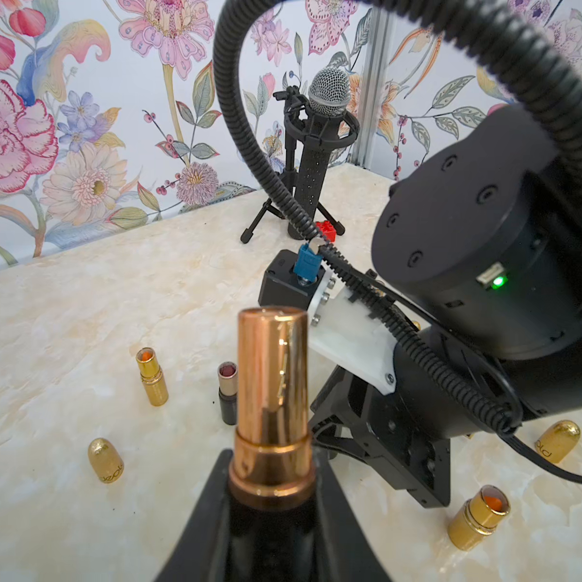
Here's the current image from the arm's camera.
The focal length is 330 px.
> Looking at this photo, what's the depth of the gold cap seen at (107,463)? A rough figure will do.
25 centimetres
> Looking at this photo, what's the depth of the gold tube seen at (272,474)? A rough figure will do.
7 centimetres
